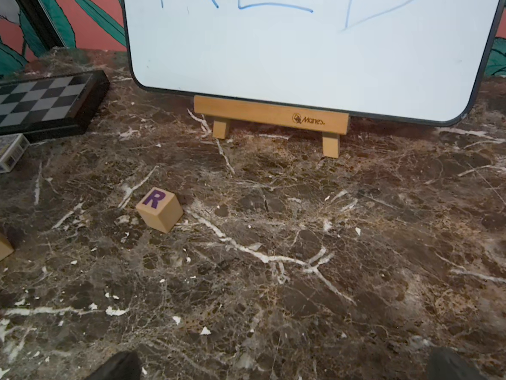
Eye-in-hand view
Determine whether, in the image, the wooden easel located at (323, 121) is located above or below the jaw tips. The wooden easel located at (323, 121) appears above the jaw tips in the image.
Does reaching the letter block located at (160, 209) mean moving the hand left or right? It's left for the letter block located at (160, 209).
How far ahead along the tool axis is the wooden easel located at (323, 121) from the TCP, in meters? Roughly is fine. Still 0.27 meters.
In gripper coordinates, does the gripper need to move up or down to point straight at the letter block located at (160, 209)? In gripper coordinates, the vertical direction toward the letter block located at (160, 209) is down.
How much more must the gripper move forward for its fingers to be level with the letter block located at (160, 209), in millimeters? The letter block located at (160, 209) is 193 millimeters ahead.
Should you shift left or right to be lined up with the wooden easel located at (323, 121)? Right, as far as I can tell.
